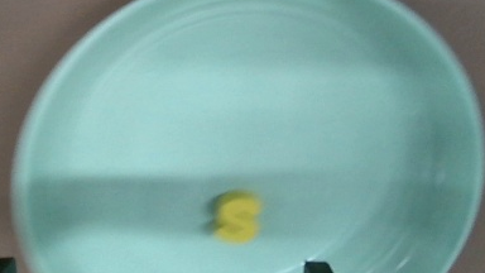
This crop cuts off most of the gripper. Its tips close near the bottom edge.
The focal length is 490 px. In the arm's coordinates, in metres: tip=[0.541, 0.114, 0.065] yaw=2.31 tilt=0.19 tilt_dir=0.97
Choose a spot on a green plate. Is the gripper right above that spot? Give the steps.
Green plate: at (106, 43)
Going straight down, the gripper lands at: (165, 184)
Error right in the image ≈ -0.020 m
Error up in the image ≈ 0.068 m
Image right, in the arm's axes = (cos(yaw), sin(yaw)) = (cos(2.31), sin(2.31)) = (-0.674, 0.739)
Image up, in the arm's axes = (-sin(yaw), cos(yaw)) = (-0.739, -0.674)
Move = error right × image right + error up × image up = -0.020 × (-0.674, 0.739) + 0.068 × (-0.739, -0.674) = (-0.037, -0.061) m
Target = tip + move = (0.541, 0.114) + (-0.037, -0.061) = (0.504, 0.053) m
Distance to move = √((-0.037)² + (-0.061)²) = 0.071 m
Lined up (within 0.02 m)? 0.071 ≥ 0.02, so no
